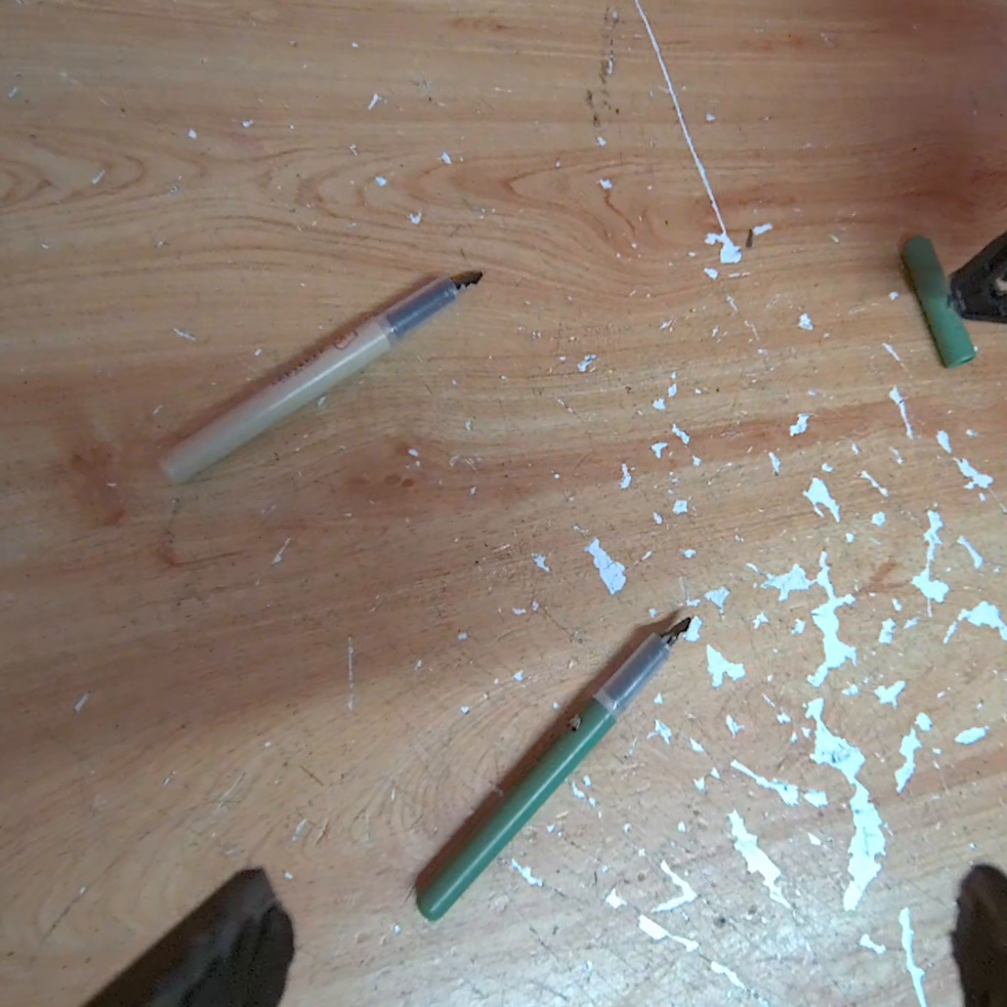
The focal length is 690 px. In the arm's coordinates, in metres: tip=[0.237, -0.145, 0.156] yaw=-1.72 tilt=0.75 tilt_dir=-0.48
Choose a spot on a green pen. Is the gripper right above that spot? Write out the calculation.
Green pen: at (625, 684)
Spot straight below the gripper: (483, 780)
Gap right in the picture ≈ 0.046 m
Gap up in the picture ≈ 0.028 m
Picture right, in the arm's axes = (cos(yaw), sin(yaw)) = (cos(-1.72), sin(-1.72)) = (-0.149, -0.989)
Picture up, in the arm's axes = (-sin(yaw), cos(yaw)) = (0.989, -0.149)
Move = gap right × picture right + gap up × picture up = 0.046 × (-0.149, -0.989) + 0.028 × (0.989, -0.149) = (0.021, -0.050) m
Target = tip + move = (0.237, -0.145) + (0.021, -0.050) = (0.258, -0.195) m
Distance to move = √(0.021² + (-0.050)²) = 0.054 m
Lined up (within 0.02 m)? 0.054 ≥ 0.02, so no
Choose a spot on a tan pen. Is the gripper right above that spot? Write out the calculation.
Tan pen: at (365, 343)
Spot straight below the gripper: (483, 780)
Gap right in the picture ≈ -0.046 m
Gap up in the picture ≈ 0.135 m
Picture right, in the arm's axes = (cos(yaw), sin(yaw)) = (cos(-1.72), sin(-1.72)) = (-0.149, -0.989)
Picture up, in the arm's axes = (-sin(yaw), cos(yaw)) = (0.989, -0.149)
Move = gap right × picture right + gap up × picture up = -0.046 × (-0.149, -0.989) + 0.135 × (0.989, -0.149) = (0.140, 0.025) m
Target = tip + move = (0.237, -0.145) + (0.140, 0.025) = (0.377, -0.120) m
Distance to move = √(0.140² + 0.025²) = 0.142 m
Lined up (within 0.02 m)? 0.142 ≥ 0.02, so no
